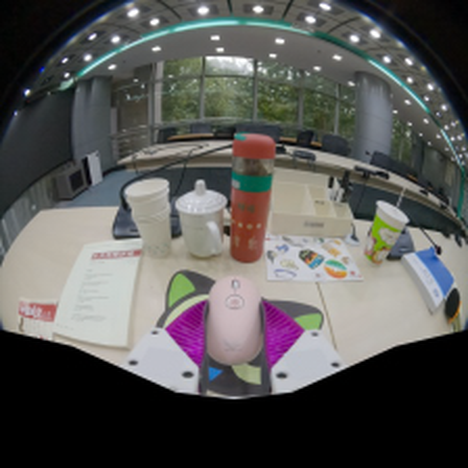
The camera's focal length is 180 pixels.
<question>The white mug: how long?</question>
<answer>Approximately 13.4 centimeters</answer>
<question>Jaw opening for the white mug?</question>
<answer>Approximately 6.9 centimeters</answer>
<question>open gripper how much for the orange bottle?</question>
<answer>Approximately 5.9 centimeters</answer>
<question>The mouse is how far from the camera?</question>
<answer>Approximately 12.8 centimeters</answer>
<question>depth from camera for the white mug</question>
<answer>Approximately 28.5 centimeters</answer>
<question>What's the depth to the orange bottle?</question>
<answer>Approximately 26.9 centimeters</answer>
